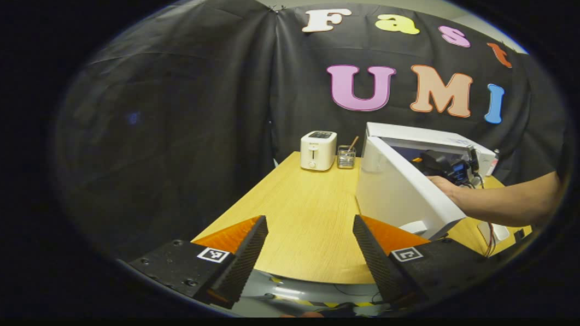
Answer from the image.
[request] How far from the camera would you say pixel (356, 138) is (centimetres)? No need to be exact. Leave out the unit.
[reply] 78
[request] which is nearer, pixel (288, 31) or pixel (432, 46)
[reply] pixel (432, 46)
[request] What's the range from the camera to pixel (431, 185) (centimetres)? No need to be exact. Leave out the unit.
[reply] 18
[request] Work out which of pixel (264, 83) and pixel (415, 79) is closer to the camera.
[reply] pixel (415, 79)
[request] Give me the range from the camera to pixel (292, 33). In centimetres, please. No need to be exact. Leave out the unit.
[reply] 67
